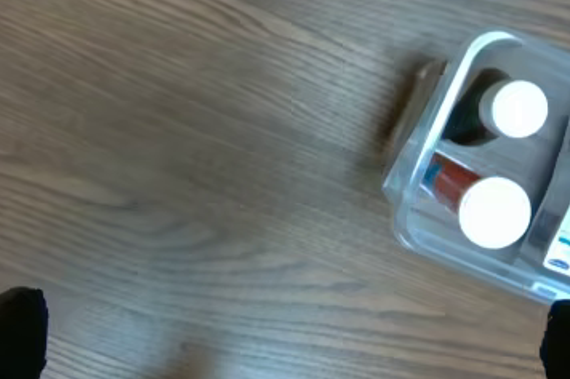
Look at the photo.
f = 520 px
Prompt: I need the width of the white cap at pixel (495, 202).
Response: Best guess: 3 centimetres.

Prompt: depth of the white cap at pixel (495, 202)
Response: 25 centimetres.

